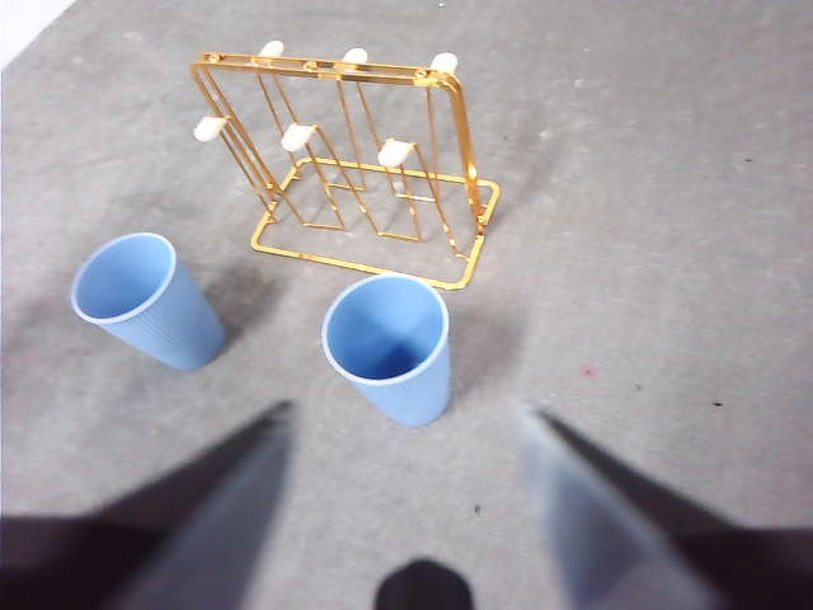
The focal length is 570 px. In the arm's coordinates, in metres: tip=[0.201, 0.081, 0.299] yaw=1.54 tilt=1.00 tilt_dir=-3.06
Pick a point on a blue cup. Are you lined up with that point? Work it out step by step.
Blue cup: pixel (134, 289)
Where the gripper would land if lowered straight down: (490, 606)
Error right in the image ≈ -0.279 m
Error up in the image ≈ 0.234 m
Image right, in the arm's axes = (cos(yaw), sin(yaw)) = (cos(1.54), sin(1.54)) = (0.031, 1.000)
Image up, in the arm's axes = (-sin(yaw), cos(yaw)) = (-1.000, 0.031)
Move = error right * image right + error up * image up = -0.279 * (0.031, 1.000) + 0.234 * (-1.000, 0.031) = (-0.243, -0.272) m
Target = tip + move = (0.201, 0.081) + (-0.243, -0.272) = (-0.042, -0.191) m
Length of the move = sqrt((-0.243)^2 + (-0.272)^2) = 0.365 m
Lined up (within 0.02 m)? 0.365 >= 0.02, so no
